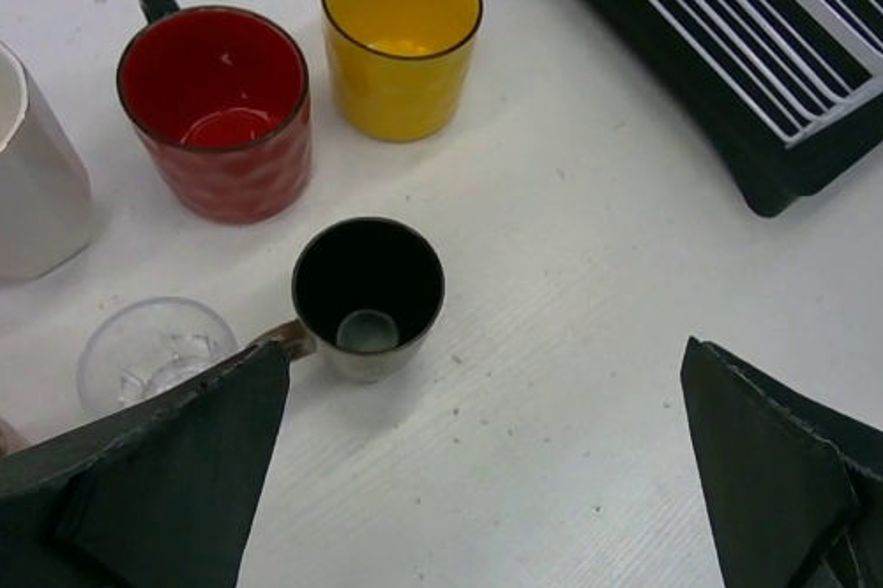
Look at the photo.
### Tapping the white mug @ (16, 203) on its right edge sends it which way, away from the centre or toward the centre of the image?
a: toward the centre
b: away from the centre
b: away from the centre

### If you rotated this photo by 180 degrees, would the yellow cup be the lower of the two, compared with the white mug?
a: yes
b: no
a: yes

### To carry something from the yellow cup over to the white mug, which direction in the camera image does the arm travel, right or left?
a: right
b: left
b: left

